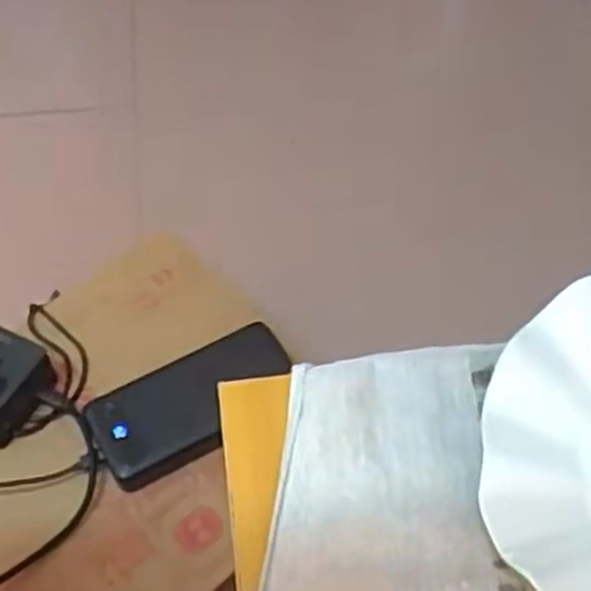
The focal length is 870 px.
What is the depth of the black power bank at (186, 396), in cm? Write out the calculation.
Endpoints: (97, 454), (289, 358)
True size ≈ 16.2 cm
Apparent size = √((289 - 97)² + (454 - 358)²) = 215 px
Depth = focal length · true size / apparent size = 870 · 16.2 / 215 = 65.6 cm
